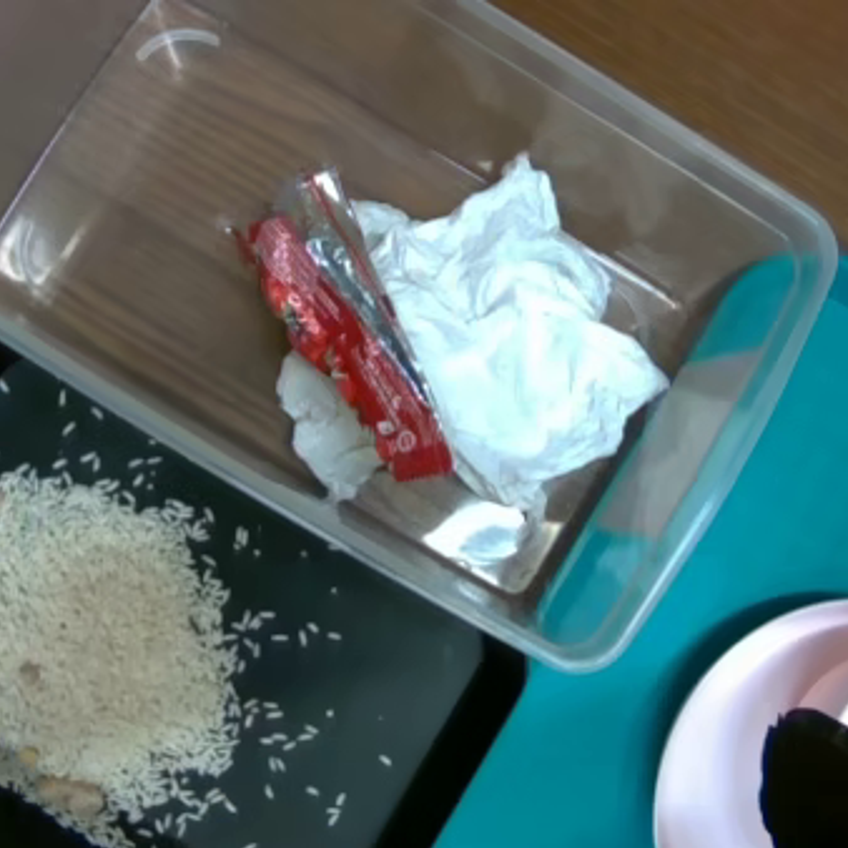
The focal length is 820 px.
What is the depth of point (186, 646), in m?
0.36
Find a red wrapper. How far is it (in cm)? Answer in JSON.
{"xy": [355, 339], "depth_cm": 32.3}
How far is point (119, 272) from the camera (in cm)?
36.9
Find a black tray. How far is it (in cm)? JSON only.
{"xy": [377, 716], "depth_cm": 36.0}
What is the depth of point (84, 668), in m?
0.35
